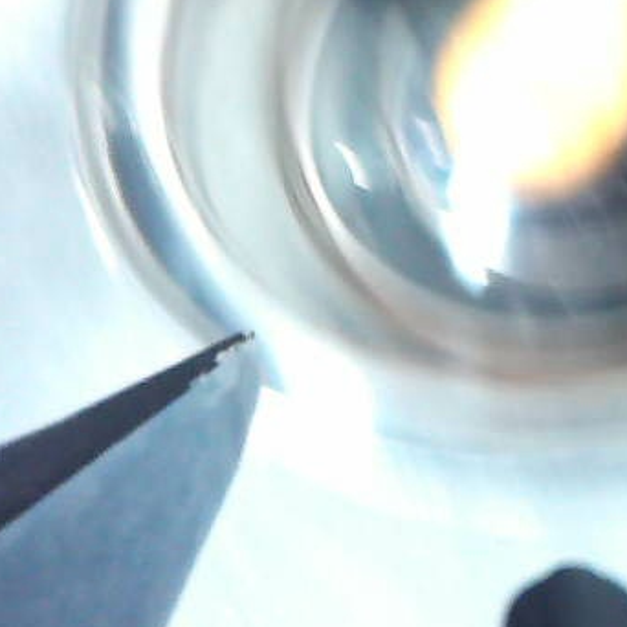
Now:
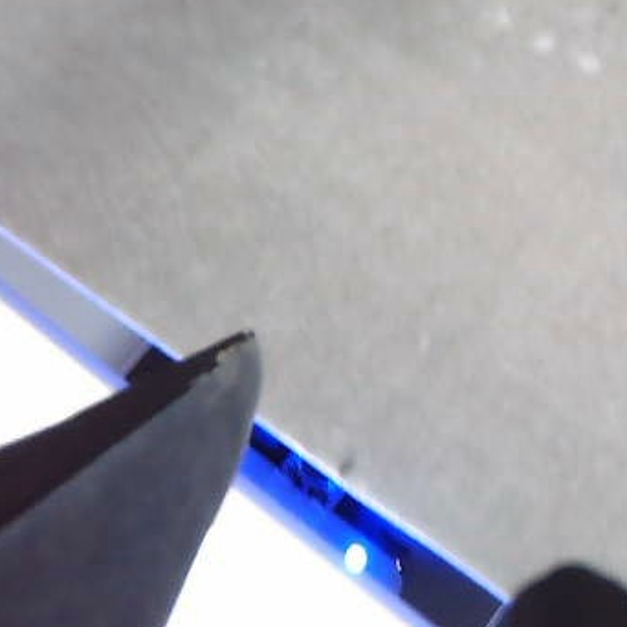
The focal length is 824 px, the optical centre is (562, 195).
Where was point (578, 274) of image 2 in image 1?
out of view
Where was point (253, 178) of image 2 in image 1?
out of view
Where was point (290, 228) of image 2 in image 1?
out of view
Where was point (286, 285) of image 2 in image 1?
out of view
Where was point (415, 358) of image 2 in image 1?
out of view
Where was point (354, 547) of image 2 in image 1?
on the gripper
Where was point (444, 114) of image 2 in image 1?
out of view
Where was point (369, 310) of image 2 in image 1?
out of view
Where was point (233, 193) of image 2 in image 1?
out of view
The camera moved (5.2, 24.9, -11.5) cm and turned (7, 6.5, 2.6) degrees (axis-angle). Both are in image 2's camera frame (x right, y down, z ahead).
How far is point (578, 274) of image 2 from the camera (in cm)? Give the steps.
Same point in image 1: out of view, so can't triangulate
Estimated depth ≈ 39.2 cm
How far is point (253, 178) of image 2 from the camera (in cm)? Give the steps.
Same point in image 1: out of view, so can't triangulate
Estimated depth ≈ 39.7 cm
